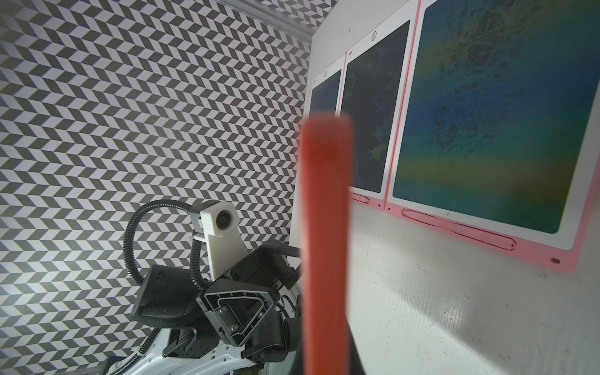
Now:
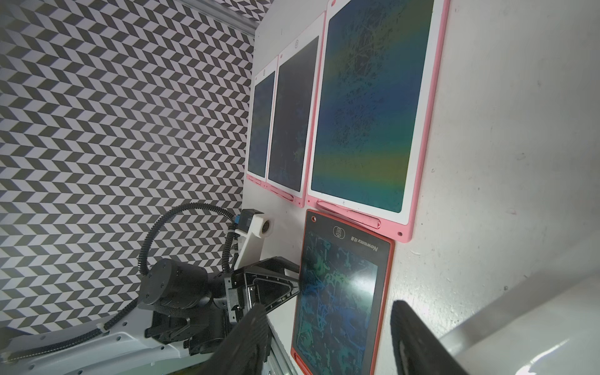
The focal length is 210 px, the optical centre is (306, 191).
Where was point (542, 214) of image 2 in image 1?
out of view
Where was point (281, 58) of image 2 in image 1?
[351, 55]
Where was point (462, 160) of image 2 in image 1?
out of view
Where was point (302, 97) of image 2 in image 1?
[382, 89]
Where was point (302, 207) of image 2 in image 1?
[385, 212]
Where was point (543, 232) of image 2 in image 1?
out of view
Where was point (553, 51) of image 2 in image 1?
out of view
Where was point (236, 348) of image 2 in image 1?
on the gripper
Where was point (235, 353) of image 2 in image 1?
on the gripper
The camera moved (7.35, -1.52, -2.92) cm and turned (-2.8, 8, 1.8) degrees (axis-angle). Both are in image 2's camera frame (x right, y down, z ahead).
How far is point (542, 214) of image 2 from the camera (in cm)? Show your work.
Match in image 1: out of view, so can't triangulate
Depth ≈ 12.0 cm
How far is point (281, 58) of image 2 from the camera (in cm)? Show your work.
Match in image 1: (351, 55)
Lens distortion: small, but non-square pixels can throw off triangulation
Depth ≈ 43.7 cm
